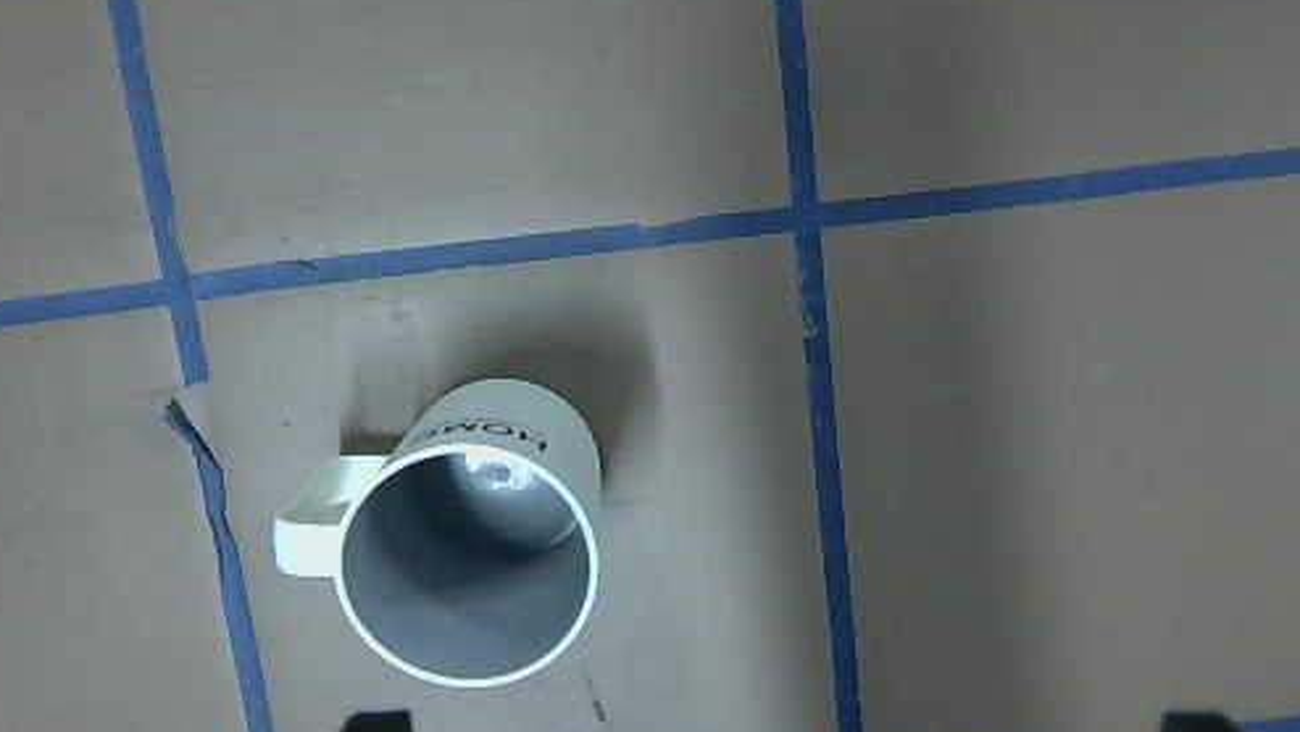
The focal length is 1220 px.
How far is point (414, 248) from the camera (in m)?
0.46
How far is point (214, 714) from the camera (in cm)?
49.8
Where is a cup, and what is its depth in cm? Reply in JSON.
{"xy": [456, 551], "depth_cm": 47.3}
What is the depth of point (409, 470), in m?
0.47
